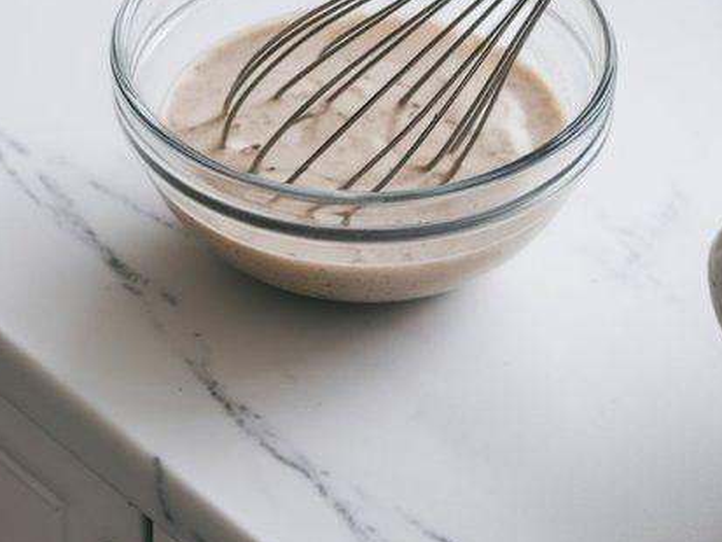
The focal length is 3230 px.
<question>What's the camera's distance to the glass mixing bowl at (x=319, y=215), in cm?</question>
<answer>93.2 cm</answer>
